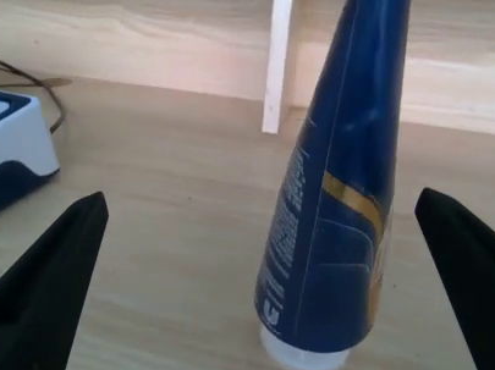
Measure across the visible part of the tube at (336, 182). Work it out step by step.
True size ≈ 3.6 cm
Edges: (285, 175), (393, 191)
Size in the image = √((393 - 285)² + (191 - 175)²) = 109 px
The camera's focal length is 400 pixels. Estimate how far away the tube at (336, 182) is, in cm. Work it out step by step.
Depth = focal length × true size / size in the image = 400 × 3.6 / 109 = 13.2 cm
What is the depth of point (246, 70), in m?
0.524
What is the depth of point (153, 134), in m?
0.437
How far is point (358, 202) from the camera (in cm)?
12.4
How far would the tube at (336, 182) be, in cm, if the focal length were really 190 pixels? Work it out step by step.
Depth = focal length × true size / size in the image = 190 × 3.6 / 109 = 6.3 cm
